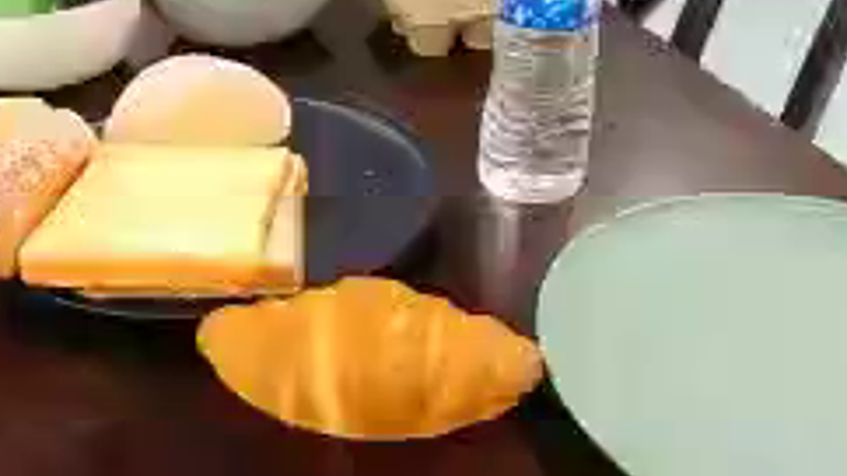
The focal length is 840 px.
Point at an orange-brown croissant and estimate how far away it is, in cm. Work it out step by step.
Pixel: (372, 362)
Endpoints: (204, 358), (537, 358)
Size in the image = 537 - 204 = 333 px
Physical size ≈ 13.6 cm
Depth = focal length × physical size / size in the image = 840 × 13.6 / 333 = 34.3 cm
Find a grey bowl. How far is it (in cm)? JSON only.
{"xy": [239, 5], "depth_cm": 61.9}
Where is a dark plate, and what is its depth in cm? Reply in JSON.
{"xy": [386, 187], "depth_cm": 48.2}
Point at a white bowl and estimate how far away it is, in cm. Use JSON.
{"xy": [22, 40], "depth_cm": 55.2}
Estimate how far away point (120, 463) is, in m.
0.33
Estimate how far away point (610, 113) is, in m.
0.57
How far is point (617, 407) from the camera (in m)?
0.34
